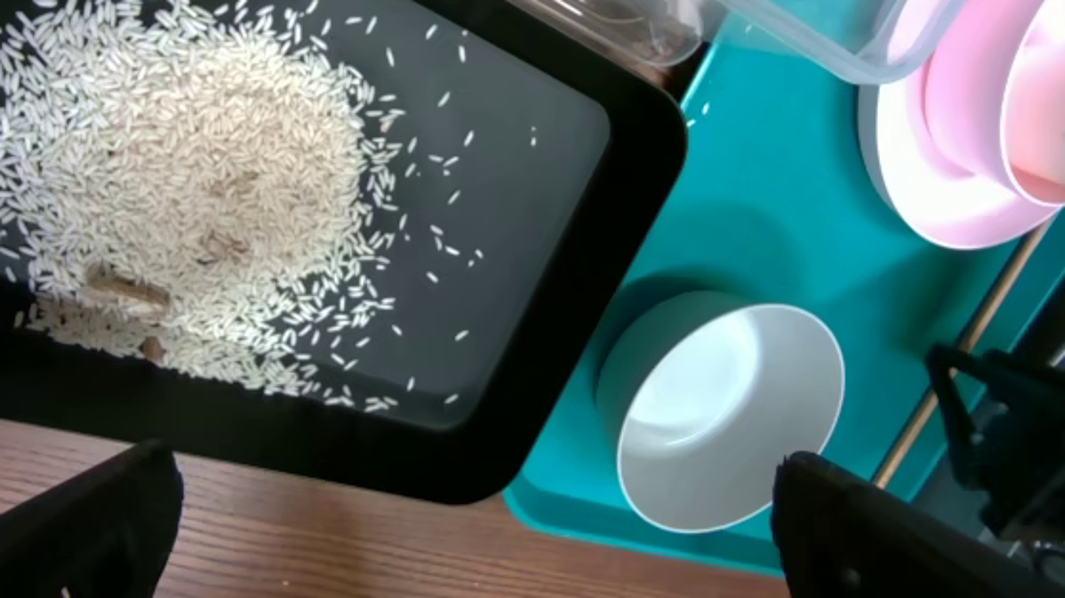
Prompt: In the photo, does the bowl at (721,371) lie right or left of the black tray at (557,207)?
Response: right

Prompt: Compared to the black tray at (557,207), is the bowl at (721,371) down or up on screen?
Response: down

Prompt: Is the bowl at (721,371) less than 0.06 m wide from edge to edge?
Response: no

